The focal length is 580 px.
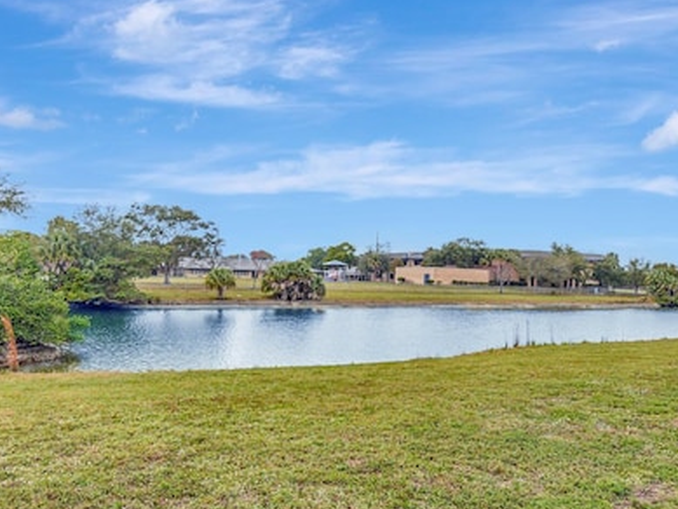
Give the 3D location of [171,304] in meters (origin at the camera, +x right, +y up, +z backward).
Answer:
(-14.61, -4.43, -49.92)

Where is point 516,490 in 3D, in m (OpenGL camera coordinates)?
(1.35, -1.81, -4.35)

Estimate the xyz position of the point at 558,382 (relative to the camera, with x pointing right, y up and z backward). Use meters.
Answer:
(3.24, -1.92, -8.59)

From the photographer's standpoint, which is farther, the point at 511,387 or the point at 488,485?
the point at 511,387

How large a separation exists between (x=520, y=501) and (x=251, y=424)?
3015 mm

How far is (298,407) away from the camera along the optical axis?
275 inches

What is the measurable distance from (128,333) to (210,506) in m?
28.3

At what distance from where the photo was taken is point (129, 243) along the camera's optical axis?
2185 inches

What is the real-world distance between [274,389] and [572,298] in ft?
228

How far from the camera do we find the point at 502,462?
4982mm

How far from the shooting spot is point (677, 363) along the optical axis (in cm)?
1048

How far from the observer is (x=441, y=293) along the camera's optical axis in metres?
68.8

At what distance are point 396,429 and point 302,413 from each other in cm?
120

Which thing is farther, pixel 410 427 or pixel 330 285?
pixel 330 285

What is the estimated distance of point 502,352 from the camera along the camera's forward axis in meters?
13.5

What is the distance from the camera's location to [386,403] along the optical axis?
729 cm

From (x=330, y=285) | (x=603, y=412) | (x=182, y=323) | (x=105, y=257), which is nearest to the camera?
(x=603, y=412)

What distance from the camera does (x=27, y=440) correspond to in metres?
5.39

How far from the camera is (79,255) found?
156 ft

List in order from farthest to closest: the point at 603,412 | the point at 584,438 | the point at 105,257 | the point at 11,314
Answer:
the point at 105,257 > the point at 11,314 > the point at 603,412 > the point at 584,438

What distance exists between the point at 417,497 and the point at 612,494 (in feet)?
4.95

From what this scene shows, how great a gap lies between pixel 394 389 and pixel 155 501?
15.5ft

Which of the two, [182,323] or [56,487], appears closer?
[56,487]
